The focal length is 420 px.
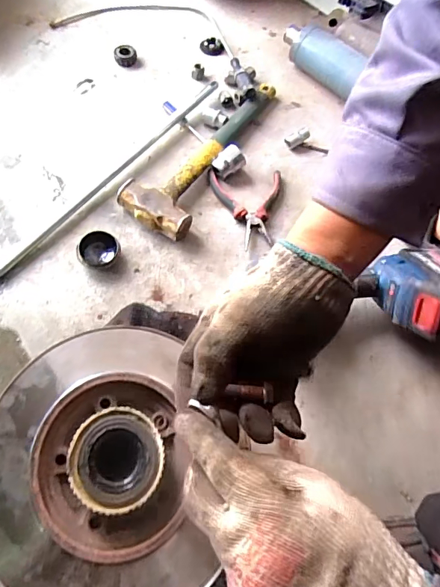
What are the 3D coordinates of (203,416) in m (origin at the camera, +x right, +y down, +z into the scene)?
(-0.012, 0.080, 0.287)

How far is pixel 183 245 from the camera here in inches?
23.47

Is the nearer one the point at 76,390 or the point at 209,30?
the point at 76,390

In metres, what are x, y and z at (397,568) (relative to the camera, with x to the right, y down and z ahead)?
(0.093, 0.145, 0.249)

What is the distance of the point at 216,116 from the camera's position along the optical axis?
669mm

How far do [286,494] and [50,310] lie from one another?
15.39 inches

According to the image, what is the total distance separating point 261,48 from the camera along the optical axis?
788 mm

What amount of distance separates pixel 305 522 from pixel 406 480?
0.332 m

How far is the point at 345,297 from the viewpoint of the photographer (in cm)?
30.1

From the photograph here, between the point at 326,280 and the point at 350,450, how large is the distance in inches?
12.22

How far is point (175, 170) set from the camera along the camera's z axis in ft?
2.125

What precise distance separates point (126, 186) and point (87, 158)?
11.6 centimetres

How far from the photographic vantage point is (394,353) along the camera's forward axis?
0.575 meters

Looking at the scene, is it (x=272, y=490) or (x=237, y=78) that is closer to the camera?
(x=272, y=490)

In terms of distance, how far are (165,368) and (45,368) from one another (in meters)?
0.121

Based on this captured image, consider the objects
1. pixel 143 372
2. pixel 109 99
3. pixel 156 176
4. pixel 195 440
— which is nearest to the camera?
pixel 195 440

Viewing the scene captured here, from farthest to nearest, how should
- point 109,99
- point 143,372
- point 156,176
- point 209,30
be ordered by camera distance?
point 209,30 → point 109,99 → point 156,176 → point 143,372

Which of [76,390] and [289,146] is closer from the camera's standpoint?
[76,390]

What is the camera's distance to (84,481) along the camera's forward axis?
37.5 centimetres

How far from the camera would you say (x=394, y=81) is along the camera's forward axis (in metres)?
0.262

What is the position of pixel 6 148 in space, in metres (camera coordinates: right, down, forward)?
(-0.340, -0.231, 0.621)

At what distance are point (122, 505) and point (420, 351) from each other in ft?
1.379

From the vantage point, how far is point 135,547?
1.247 feet
